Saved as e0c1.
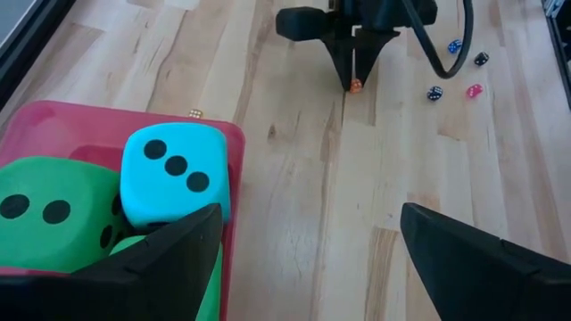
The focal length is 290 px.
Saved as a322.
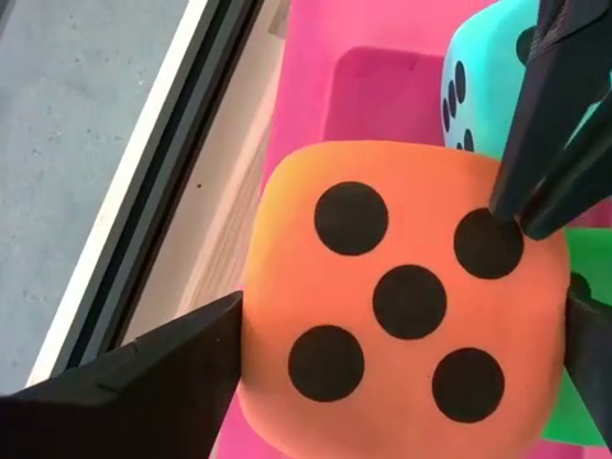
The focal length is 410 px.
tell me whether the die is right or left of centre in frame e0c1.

Left

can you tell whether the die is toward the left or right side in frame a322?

Right

